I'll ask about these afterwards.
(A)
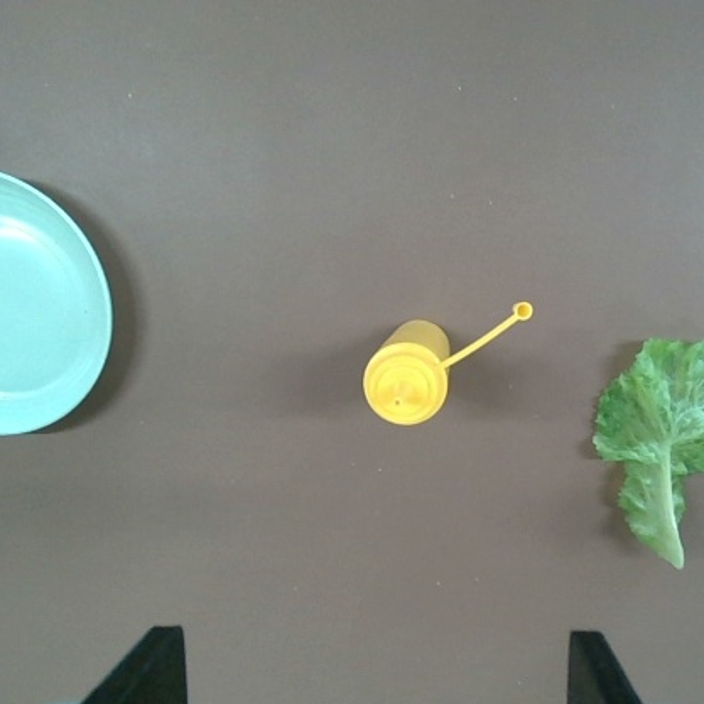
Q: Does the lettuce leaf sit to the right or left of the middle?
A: Right.
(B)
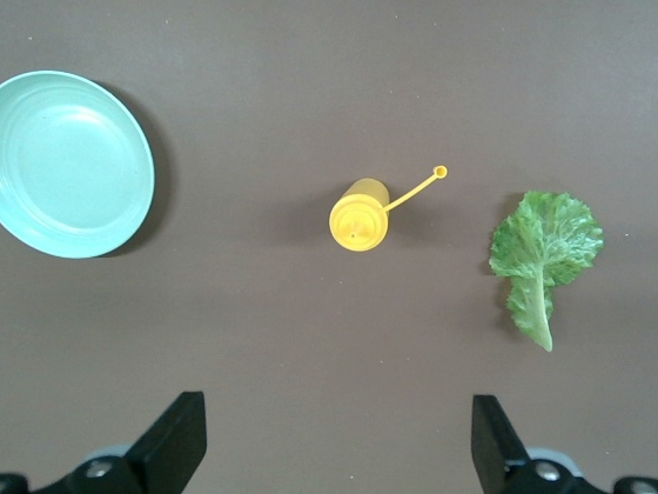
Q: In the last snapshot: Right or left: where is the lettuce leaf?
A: Right.
